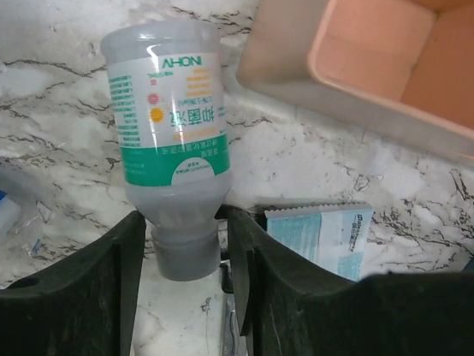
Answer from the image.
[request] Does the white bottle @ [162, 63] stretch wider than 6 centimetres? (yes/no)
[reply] No
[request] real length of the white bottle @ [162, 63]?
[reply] 9.7 centimetres
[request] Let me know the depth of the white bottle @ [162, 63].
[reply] 11.1 centimetres
